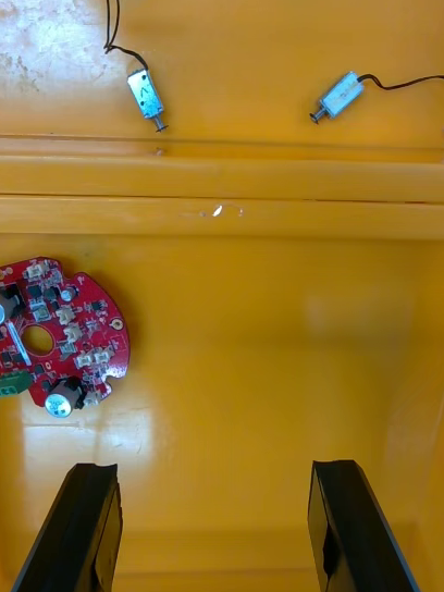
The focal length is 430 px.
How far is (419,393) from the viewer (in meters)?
0.28

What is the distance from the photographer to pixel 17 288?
0.23m

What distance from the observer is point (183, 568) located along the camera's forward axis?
322 millimetres

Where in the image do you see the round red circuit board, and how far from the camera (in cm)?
(49, 335), 24.4 cm

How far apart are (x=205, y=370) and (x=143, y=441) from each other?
0.215 feet

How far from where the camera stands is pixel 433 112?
217 millimetres

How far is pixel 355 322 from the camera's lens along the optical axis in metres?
0.26

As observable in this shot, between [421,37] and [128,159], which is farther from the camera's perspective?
[421,37]

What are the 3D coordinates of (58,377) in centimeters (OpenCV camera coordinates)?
(-9.5, 4.7, 25.1)

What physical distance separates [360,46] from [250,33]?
0.06 metres

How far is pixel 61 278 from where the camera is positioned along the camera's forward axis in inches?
8.86

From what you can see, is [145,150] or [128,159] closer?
[128,159]

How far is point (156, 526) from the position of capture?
1.008 ft

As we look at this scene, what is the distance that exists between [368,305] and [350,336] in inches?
0.87

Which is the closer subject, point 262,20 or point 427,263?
point 262,20

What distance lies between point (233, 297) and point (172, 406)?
0.08 meters

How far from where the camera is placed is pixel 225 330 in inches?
10.04

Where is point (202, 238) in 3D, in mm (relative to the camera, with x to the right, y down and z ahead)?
(-11, -32, 235)
